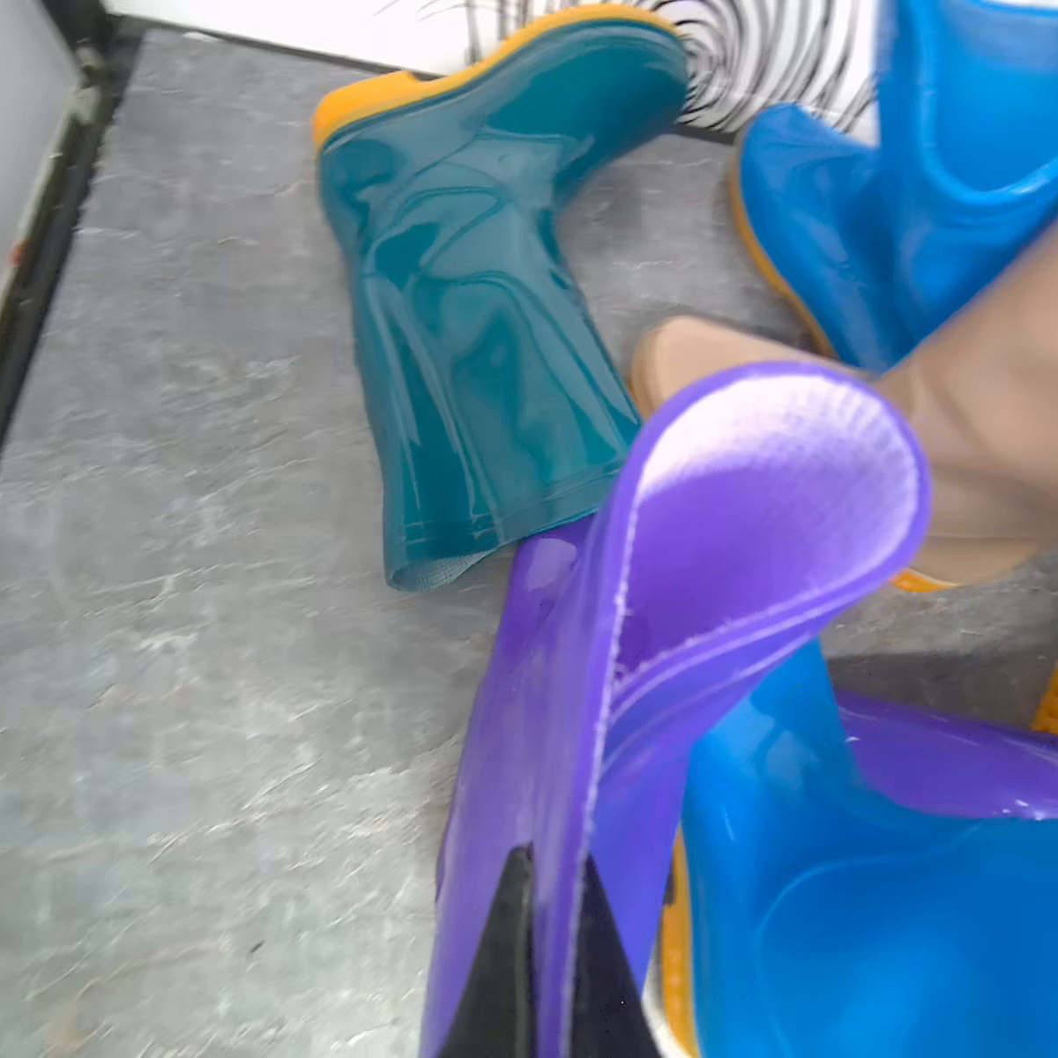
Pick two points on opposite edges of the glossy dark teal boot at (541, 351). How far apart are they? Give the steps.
Actual size: about 25.8 cm
Edge pixels: (490, 56), (570, 519)
Size in the image = sqrt((570 - 490)^2 + (519 - 56)^2) = 470 px
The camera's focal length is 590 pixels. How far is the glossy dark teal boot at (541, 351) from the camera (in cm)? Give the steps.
Distance = focal length * actual size / size in the image = 590 * 25.8 / 470 = 32.4 cm
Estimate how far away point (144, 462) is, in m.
0.332
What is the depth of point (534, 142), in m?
0.344
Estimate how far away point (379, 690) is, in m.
0.318
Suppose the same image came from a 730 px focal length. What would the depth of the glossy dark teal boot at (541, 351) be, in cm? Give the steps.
Distance = focal length * actual size / size in the image = 730 * 25.8 / 470 = 40.1 cm
